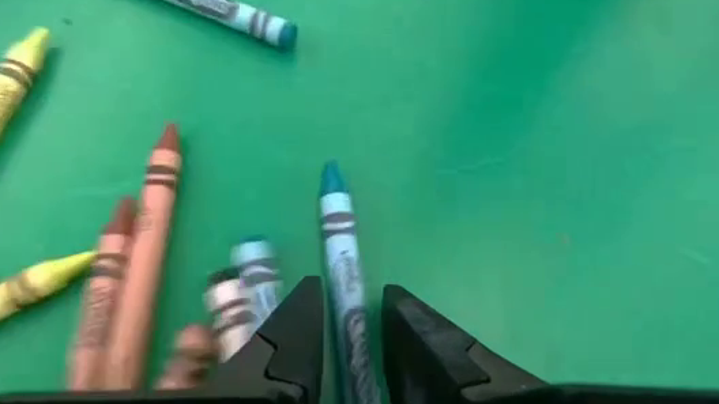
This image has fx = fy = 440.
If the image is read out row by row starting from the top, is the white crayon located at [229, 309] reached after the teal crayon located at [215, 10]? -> yes
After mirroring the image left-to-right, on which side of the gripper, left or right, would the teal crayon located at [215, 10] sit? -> right
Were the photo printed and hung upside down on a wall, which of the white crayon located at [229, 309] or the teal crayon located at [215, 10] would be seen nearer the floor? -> the teal crayon
